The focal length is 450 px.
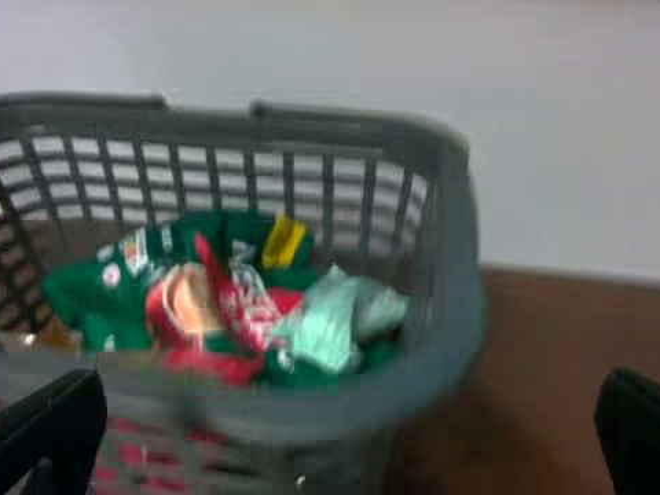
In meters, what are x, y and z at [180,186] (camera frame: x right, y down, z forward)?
(-0.139, -0.058, 0.427)

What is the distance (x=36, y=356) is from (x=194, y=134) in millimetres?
275

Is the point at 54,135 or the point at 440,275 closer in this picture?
the point at 440,275

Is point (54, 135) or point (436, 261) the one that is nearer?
point (436, 261)

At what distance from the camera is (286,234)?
1.339ft

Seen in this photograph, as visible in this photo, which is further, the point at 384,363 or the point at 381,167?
the point at 381,167

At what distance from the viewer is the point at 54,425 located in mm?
72

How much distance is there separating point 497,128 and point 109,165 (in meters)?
0.446

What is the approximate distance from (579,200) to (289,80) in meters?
0.420

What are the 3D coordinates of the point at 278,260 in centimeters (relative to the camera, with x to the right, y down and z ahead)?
(-4.6, 1.2, 40.9)

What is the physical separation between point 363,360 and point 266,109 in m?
0.227

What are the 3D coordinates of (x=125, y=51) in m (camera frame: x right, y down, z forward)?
(-0.277, -0.267, 0.620)

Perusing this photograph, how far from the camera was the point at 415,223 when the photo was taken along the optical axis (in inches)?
14.37

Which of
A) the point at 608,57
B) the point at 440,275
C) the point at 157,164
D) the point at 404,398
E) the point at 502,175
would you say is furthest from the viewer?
the point at 502,175

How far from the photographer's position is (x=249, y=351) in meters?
0.301

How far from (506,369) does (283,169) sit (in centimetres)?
33.2

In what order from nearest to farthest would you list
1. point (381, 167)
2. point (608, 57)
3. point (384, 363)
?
point (384, 363), point (381, 167), point (608, 57)

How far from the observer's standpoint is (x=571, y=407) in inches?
17.62

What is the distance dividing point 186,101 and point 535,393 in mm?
583

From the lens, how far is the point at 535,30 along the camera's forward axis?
489 mm

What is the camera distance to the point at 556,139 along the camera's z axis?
54.7cm

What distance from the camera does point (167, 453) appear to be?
0.612 feet

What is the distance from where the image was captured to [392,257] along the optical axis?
0.399 meters
